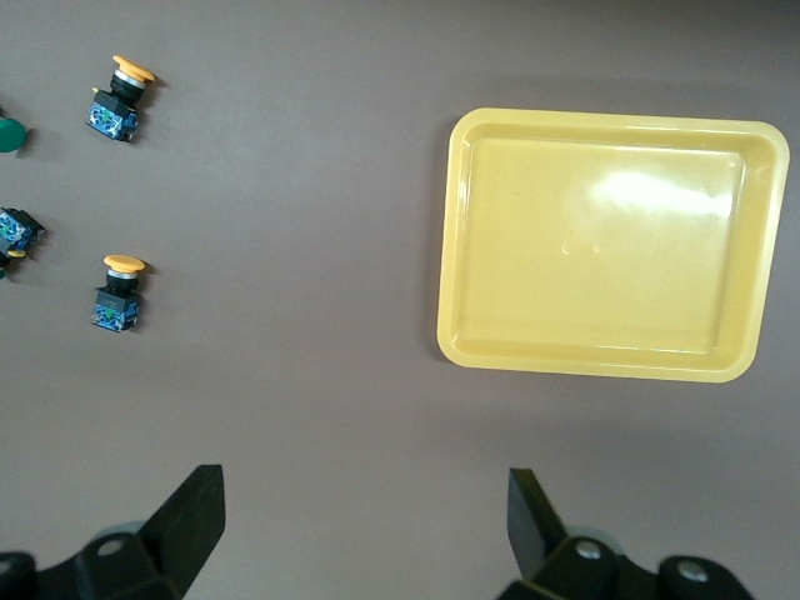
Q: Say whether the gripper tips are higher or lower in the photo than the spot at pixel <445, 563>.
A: higher
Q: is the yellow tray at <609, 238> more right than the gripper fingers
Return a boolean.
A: true
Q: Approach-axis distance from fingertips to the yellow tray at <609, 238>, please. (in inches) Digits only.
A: 14.2
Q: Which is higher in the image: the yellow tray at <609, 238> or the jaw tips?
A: the yellow tray at <609, 238>
